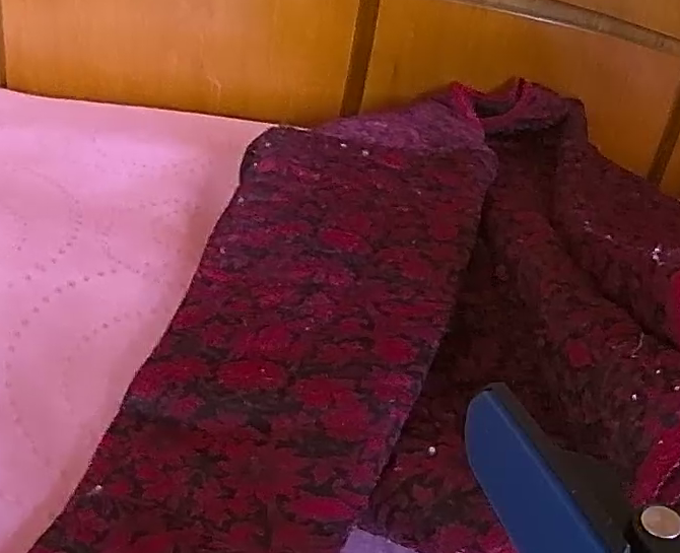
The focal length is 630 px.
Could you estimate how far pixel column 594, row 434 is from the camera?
about 8.8 in
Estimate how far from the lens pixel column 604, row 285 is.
about 11.0 in
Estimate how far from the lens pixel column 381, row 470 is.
about 8.4 in
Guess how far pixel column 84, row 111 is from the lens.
about 22.1 in
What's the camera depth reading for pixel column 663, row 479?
about 7.4 in
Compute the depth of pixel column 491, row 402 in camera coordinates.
about 4.1 in
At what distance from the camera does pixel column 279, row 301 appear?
about 11.2 in
